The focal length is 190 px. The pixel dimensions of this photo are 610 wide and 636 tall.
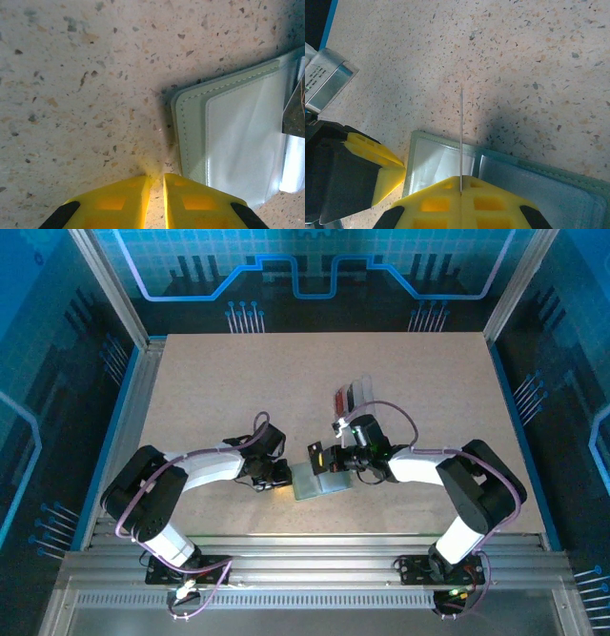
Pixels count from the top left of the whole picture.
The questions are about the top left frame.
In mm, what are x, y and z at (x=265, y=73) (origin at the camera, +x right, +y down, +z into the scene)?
(56, -20, 90)

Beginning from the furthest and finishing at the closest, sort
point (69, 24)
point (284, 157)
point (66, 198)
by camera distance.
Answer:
point (284, 157)
point (66, 198)
point (69, 24)

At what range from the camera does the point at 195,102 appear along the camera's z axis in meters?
0.079

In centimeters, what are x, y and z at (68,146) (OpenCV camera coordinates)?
(-3.2, 1.2, 7.0)

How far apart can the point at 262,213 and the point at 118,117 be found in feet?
0.502

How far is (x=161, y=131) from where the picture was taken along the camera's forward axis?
84 millimetres

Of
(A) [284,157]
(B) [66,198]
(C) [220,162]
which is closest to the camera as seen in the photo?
(B) [66,198]

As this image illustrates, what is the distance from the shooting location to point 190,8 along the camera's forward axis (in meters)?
0.070

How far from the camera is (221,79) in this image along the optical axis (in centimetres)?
8.4

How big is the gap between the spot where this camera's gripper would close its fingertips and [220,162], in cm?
3.6

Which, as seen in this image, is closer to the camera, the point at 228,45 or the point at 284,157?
the point at 228,45

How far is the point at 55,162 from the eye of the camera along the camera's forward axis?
0.229 feet

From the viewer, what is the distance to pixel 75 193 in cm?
7.8

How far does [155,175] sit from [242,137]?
0.050 m

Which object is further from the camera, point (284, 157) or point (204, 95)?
point (284, 157)

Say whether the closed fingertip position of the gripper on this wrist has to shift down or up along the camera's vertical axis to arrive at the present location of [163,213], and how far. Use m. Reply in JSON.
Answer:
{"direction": "down", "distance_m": 0.021}

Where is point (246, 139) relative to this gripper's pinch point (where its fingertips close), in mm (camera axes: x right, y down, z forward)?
(50, -21, 7)

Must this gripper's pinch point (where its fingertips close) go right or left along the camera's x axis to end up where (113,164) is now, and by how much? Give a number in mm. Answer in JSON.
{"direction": "left", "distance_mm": 18}

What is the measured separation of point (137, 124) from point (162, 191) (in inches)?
1.67

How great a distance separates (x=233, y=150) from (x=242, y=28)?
59mm

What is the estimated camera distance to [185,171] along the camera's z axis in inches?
3.61

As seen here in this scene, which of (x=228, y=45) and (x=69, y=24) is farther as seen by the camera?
(x=228, y=45)

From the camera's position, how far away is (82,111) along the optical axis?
6.7 cm

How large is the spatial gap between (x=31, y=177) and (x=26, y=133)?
1.8 centimetres

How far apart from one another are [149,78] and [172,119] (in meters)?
0.022

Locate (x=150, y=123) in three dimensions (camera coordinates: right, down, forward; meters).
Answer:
(-0.001, 0.004, 0.080)

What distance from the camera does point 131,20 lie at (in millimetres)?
63
